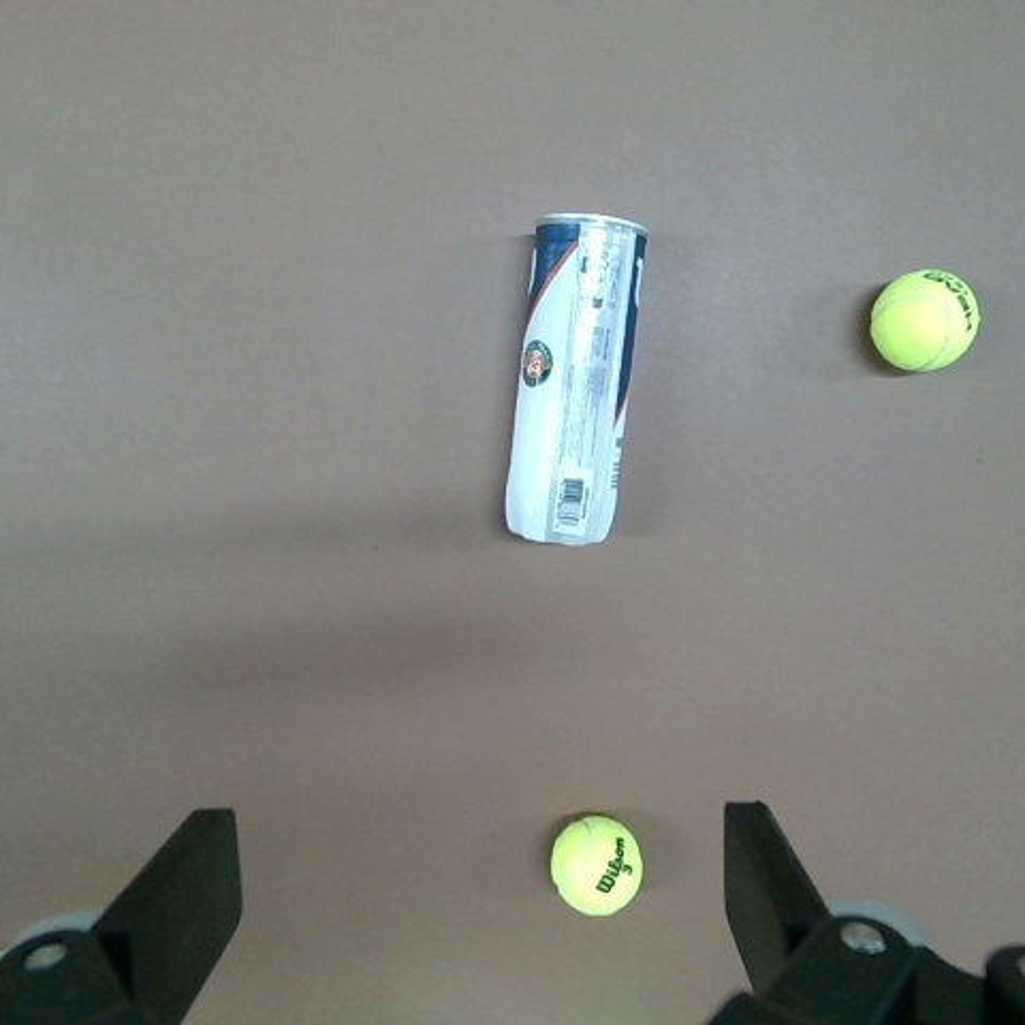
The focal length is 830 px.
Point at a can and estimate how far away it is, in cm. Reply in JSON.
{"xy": [586, 257], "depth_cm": 50.4}
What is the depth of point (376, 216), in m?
0.57
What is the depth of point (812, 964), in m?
0.10
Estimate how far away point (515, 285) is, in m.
0.58
